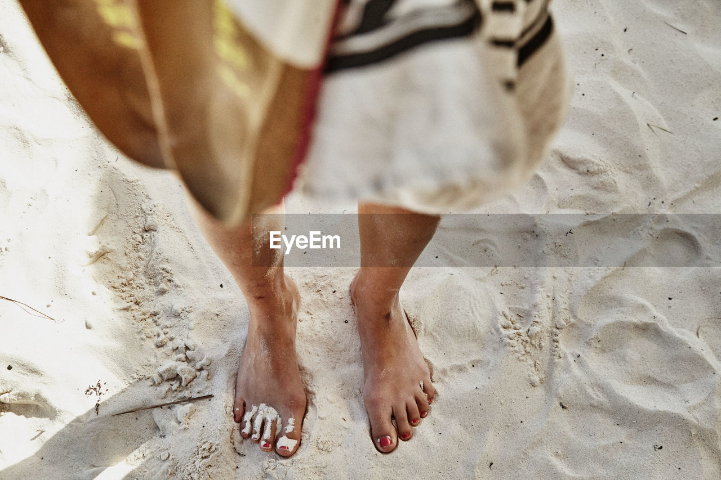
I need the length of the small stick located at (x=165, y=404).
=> 13.0 cm
